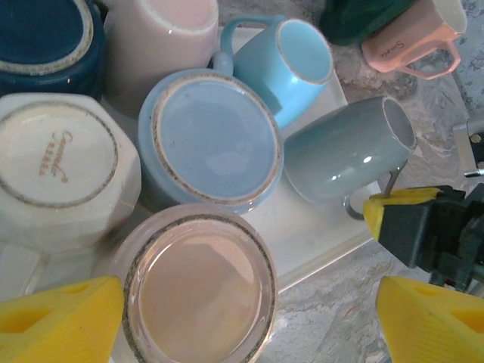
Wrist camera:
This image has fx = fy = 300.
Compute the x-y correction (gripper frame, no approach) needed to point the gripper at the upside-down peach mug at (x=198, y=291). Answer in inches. left: 0.9 in, down: 1.1 in
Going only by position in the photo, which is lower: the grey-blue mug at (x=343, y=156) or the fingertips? the fingertips
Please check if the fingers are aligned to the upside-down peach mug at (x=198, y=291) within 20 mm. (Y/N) N
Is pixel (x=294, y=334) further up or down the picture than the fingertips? down
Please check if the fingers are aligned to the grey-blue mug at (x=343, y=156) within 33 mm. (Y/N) N
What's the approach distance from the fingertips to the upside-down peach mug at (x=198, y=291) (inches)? 1.1 in
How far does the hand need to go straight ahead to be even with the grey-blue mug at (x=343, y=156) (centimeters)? 16.2 cm
